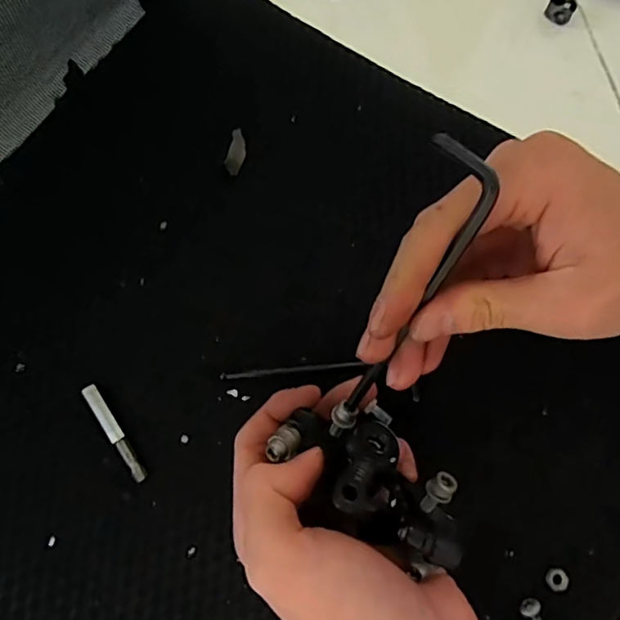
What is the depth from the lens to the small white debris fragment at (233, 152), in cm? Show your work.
Edges: (241, 129), (229, 174)
Real span parallel to the image plane ≈ 2.9 cm
Span in pixels = √((241 - 229)² + (174 - 129)²) = 47 px
Focal length ≈ 540 px
Depth = focal length · real span / span in pixels = 540 · 2.9 / 47 = 33.3 cm
